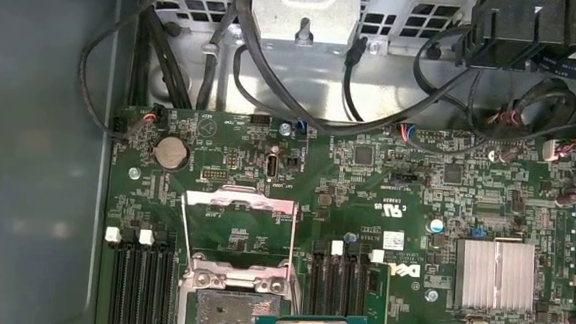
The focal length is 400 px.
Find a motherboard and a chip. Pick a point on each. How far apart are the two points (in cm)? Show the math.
Motherboard: pixel (449, 249), depth ~ 25.2 cm
Chip: pixel (363, 158), depth ~ 25.6 cm
Difference across the image ~ 8.0 cm
Depth difference = 25.6 - 25.2 = 0.4 cm
Straight-line distance = sqrt(difference across the image**2 + depth difference**2) = sqrt(8.0**2 + 0.4**2) = 8.0 cm
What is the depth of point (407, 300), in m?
0.25
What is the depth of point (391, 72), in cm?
27.3
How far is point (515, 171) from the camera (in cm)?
25.5
